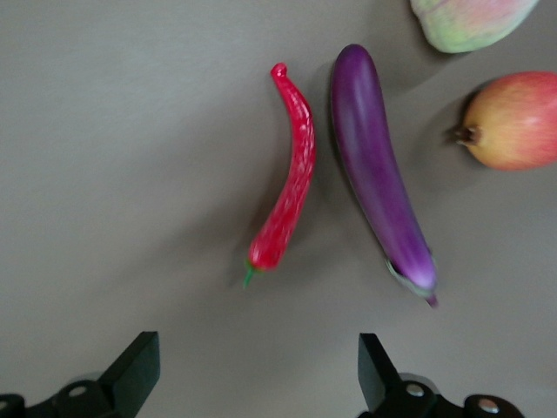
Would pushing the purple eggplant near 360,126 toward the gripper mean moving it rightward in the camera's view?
No

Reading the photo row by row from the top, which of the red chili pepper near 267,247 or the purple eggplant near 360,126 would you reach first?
The purple eggplant

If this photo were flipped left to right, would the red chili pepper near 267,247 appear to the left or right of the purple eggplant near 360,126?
Right

